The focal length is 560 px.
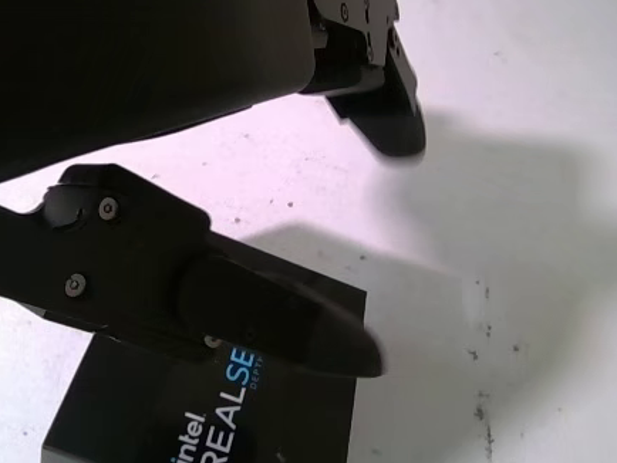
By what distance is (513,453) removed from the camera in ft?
1.03

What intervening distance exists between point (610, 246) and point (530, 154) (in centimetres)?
8.4

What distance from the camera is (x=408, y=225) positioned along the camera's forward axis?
349 mm

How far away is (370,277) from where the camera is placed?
32.3 centimetres

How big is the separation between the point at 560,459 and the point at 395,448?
4.02 inches

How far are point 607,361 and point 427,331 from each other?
13.0 cm

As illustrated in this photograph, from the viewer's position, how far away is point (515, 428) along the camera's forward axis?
0.32 metres

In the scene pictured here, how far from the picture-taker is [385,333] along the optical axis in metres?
0.31

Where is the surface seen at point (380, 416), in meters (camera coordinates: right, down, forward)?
(0.036, 0.093, 0.292)

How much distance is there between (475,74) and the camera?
44.0cm

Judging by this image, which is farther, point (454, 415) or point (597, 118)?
point (597, 118)

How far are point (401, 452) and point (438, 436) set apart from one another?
24mm

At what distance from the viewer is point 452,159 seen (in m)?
0.39

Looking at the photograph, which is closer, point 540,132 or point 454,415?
point 454,415

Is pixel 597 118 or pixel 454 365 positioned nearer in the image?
pixel 454 365

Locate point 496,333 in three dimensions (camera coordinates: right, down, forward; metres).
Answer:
(0.110, 0.059, 0.344)

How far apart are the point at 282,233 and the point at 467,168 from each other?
0.15 meters

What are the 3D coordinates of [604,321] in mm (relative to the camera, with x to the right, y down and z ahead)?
(191, 58, 383)

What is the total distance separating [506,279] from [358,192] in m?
0.11

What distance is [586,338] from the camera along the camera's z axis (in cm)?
37.0

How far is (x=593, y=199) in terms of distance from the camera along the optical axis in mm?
431
